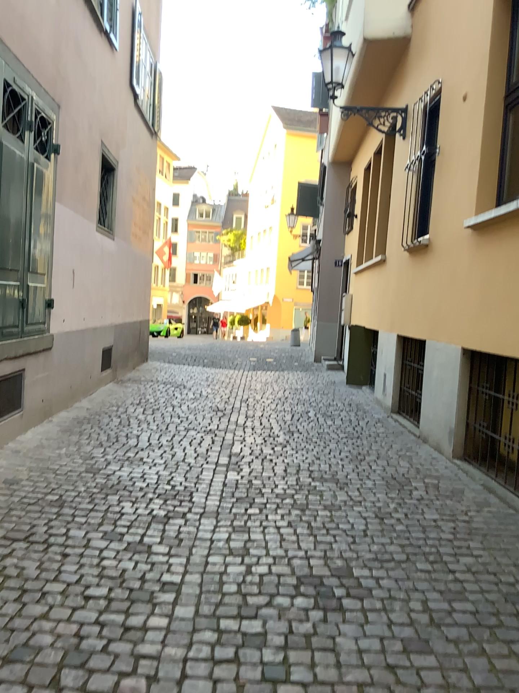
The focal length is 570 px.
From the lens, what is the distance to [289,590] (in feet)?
8.53

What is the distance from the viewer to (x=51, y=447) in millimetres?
4570

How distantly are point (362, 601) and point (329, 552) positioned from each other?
503 mm

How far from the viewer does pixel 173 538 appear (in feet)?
10.3

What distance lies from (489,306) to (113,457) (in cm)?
321

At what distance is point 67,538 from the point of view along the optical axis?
302cm

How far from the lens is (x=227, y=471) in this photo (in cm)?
437

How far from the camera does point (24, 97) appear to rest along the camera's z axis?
15.1 ft

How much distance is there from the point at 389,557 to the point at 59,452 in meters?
2.69

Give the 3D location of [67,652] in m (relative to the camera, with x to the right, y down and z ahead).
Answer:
(-0.69, 1.13, 2.06)

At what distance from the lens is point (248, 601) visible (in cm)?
250

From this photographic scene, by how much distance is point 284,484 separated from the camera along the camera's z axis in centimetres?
410

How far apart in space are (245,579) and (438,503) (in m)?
1.68

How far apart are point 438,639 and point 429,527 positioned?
46.0 inches

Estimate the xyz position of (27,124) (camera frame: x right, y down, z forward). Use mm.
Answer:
(-1913, -1769, 4734)

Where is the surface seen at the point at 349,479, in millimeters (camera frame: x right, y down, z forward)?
(670, 1040, 4254)

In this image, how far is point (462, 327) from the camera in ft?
16.0
